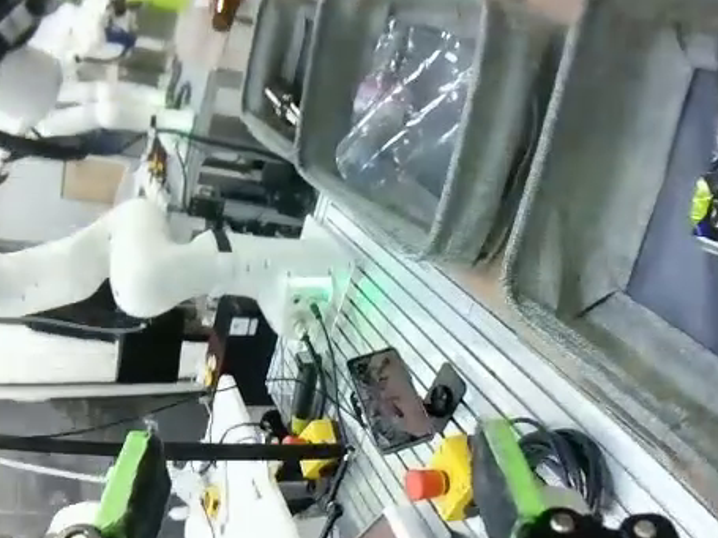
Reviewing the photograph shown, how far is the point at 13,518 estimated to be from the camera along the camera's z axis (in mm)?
2303

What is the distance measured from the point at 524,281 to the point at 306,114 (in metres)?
0.370

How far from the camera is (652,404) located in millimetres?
260

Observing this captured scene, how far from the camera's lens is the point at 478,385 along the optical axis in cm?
68.1

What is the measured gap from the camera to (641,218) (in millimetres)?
347

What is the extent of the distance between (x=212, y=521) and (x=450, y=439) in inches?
29.13

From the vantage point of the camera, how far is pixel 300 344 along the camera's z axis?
100.8cm

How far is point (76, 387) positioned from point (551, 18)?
3717 millimetres

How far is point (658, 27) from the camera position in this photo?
31.8 cm

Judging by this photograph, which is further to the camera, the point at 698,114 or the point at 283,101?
the point at 283,101

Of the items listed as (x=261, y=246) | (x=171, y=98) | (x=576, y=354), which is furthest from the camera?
(x=171, y=98)

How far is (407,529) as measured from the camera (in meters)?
0.704

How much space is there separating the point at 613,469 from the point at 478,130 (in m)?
0.347

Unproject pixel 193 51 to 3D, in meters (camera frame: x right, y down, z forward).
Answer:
(-0.747, -1.016, 2.427)

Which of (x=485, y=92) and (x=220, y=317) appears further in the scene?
(x=220, y=317)

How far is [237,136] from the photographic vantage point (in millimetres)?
2185

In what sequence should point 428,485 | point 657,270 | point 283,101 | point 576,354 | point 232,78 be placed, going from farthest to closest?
point 232,78
point 283,101
point 428,485
point 657,270
point 576,354

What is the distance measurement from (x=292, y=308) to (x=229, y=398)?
0.347 meters

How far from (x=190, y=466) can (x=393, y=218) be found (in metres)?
0.897

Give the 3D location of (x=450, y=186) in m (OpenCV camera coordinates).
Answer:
(0.067, -0.060, 0.411)

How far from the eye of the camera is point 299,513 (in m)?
0.920

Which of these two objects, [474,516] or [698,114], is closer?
[698,114]

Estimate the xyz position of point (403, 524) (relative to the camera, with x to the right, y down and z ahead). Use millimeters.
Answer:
(64, 339, 707)
